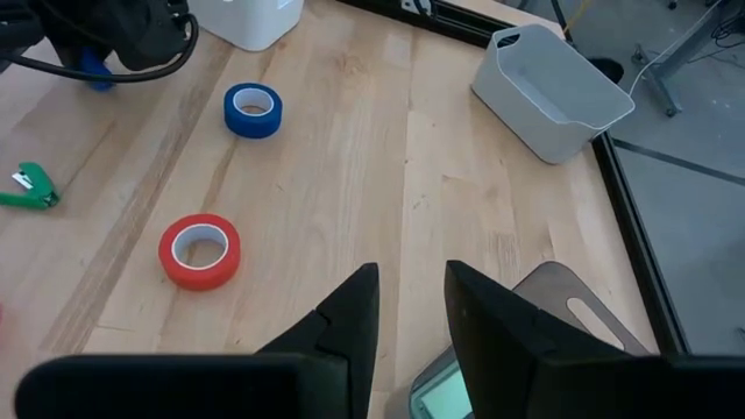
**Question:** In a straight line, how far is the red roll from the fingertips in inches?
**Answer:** approx. 10.2 in

